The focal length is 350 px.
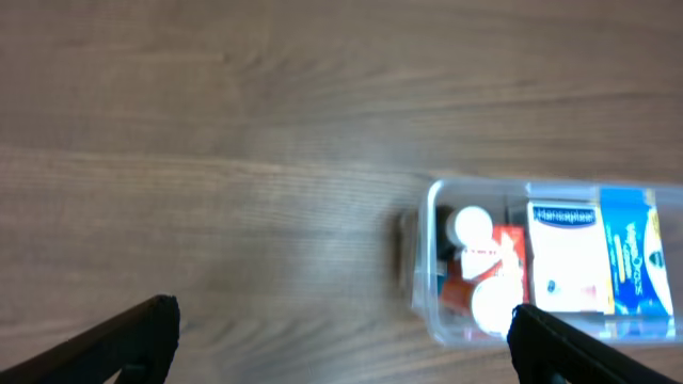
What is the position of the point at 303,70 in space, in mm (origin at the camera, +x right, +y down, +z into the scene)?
(-45, -137, 389)

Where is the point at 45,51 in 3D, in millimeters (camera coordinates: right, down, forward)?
(-309, -147, 356)

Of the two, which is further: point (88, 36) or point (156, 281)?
point (88, 36)

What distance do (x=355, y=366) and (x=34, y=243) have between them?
32.7 cm

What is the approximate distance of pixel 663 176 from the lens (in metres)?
0.429

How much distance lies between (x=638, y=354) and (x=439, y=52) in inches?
16.21

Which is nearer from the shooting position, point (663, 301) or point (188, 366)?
point (188, 366)

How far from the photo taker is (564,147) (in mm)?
417

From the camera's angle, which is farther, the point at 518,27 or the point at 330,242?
the point at 518,27

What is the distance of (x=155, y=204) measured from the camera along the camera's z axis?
34.3cm

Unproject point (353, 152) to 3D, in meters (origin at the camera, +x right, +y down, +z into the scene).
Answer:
(0.011, -0.045, 0.380)

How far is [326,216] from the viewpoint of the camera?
0.363 meters

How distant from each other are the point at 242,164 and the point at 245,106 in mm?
65

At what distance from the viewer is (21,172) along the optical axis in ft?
1.090

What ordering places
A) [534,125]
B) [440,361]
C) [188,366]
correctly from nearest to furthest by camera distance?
[188,366] < [440,361] < [534,125]

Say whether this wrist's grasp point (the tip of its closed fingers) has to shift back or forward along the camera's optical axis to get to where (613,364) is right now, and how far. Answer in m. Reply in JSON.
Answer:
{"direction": "back", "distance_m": 0.033}

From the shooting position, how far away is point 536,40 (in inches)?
17.29

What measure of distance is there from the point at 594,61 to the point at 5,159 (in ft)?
2.222

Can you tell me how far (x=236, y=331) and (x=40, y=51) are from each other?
0.351 metres

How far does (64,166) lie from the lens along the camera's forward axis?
338 millimetres

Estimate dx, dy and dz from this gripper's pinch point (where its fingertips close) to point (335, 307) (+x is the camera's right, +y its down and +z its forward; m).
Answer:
(-0.007, 0.081, 0.253)

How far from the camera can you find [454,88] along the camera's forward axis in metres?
0.411

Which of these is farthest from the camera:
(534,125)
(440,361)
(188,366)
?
(534,125)

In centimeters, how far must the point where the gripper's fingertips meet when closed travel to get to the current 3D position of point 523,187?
26.3

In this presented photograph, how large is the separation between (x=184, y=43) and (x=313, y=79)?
146 mm

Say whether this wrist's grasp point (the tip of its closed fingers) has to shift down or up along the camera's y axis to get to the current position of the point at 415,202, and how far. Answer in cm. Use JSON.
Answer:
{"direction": "up", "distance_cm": 2.4}

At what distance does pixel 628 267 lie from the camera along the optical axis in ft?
1.173
